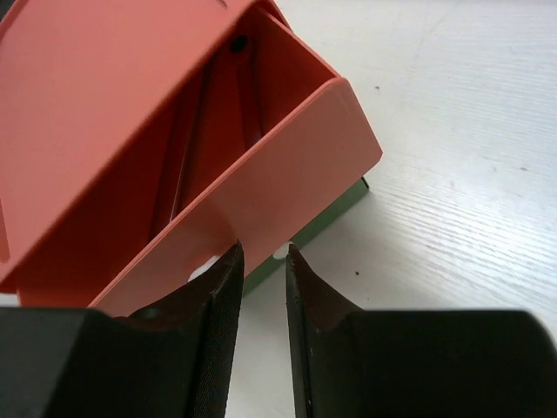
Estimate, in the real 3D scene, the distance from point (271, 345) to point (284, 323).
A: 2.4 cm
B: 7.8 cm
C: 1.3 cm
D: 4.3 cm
A

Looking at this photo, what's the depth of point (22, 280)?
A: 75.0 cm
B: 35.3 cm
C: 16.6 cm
C

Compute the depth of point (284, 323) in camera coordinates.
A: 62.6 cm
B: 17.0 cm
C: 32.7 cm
C

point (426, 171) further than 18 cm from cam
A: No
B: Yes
B

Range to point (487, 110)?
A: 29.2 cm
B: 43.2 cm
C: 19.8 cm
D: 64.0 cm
A

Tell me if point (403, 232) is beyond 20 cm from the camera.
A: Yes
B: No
A

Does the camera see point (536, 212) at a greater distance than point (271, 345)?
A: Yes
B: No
B

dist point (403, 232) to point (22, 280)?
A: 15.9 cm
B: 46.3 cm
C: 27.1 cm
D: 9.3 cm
C

